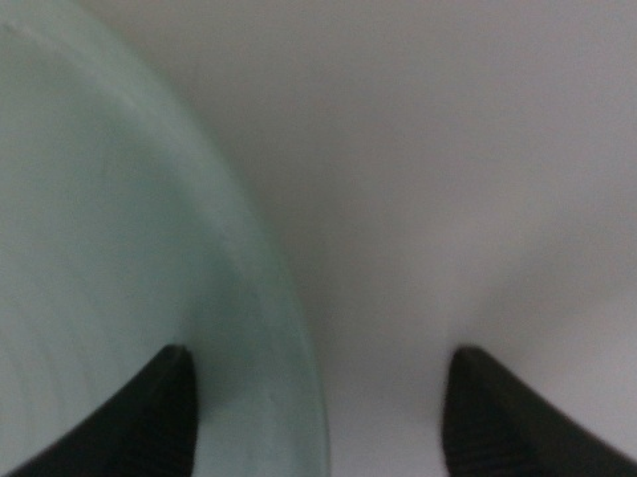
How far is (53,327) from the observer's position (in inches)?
4.54

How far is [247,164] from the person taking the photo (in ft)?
0.379

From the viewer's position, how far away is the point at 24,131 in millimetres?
107

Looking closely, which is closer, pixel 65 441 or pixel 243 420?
pixel 65 441

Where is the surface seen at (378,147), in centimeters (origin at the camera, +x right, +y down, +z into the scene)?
(1.1, -1.7, 11.5)

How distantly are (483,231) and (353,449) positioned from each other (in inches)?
2.04

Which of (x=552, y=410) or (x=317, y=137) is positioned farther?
(x=317, y=137)

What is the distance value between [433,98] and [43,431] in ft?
0.336

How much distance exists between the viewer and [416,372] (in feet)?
0.400

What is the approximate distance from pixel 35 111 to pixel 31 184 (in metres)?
0.013

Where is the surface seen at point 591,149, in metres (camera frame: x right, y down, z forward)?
(0.050, -0.016, 0.114)

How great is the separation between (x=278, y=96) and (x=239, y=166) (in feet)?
0.050

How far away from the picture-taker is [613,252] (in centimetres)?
11.7

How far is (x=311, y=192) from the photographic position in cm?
11.7

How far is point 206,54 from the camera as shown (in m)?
0.113

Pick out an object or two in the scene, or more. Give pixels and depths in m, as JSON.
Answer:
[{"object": "green bowl", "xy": [36, 265], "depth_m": 0.113}]

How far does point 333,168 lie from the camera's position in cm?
11.6
